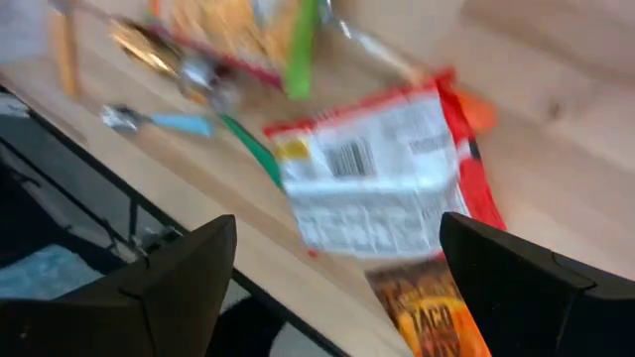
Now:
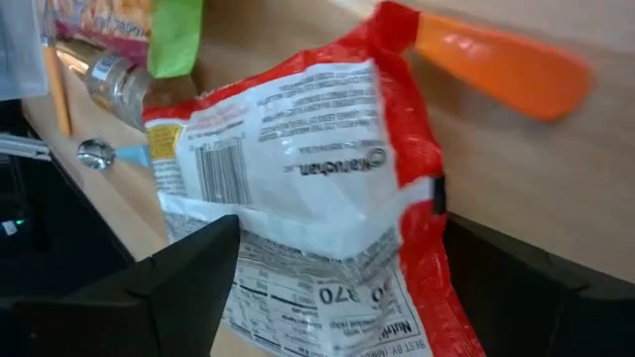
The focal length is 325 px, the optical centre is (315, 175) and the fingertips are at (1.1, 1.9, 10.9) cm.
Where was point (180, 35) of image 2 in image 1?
[300, 72]
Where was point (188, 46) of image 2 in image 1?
[304, 78]
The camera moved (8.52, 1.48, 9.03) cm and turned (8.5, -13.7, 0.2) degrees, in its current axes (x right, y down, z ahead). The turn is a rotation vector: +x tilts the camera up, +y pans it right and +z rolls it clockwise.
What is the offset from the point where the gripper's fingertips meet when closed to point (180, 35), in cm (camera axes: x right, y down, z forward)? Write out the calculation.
In image 1: (300, 72)
Lens distortion: small
Corrected for the turn = (300, 72) rotated by (-8.5, 13.7, -0.2) degrees = (378, 122)
Parallax in x = 378 - 180 = 198 px
Pixels from centre = 378 - 315 = 63 px
Depth = (focal length * move right - pixels from centre * move ahead) / parallax = (325 * 8.52 - 63 * 9.03) / 198 = (2769 - 568.89) / 198 = 2200.11 / 198 = 11.1 cm
Right of the camera = (x - centre x) * depth / focal length = (180 - 315) * 11.1 / 325 = -4.6 cm
Down from the camera = (y - centre y) * depth / focal length = (35 - 175) * 11.1 / 325 = -4.8 cm
Offset = (right, down, depth) - fingertips = (-4.6, -4.8, 11.1) - (1.1, 1.9, 10.9) = (-5.7, -6.7, 0.2) cm
Between the fingers? no
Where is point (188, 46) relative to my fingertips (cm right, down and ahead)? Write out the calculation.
In image 1: (304, 78)
Lens distortion: small
Corrected for the turn = (304, 78) rotated by (-8.5, 13.7, -0.2) degrees = (382, 127)
Parallax in x = 382 - 188 = 194 px
Pixels from centre = 382 - 315 = 67 px
Depth = (focal length * move right - pixels from centre * move ahead) / parallax = (325 * 8.52 - 67 * 9.03) / 194 = (2769 - 605.01) / 194 = 2163.99 / 194 = 11.2 cm
Right of the camera = (x - centre x) * depth / focal length = (188 - 315) * 11.2 / 325 = -4.4 cm
Down from the camera = (y - centre y) * depth / focal length = (46 - 175) * 11.2 / 325 = -4.4 cm
Offset = (right, down, depth) - fingertips = (-4.4, -4.4, 11.2) - (1.1, 1.9, 10.9) = (-5.5, -6.3, 0.3) cm
Between the fingers? no
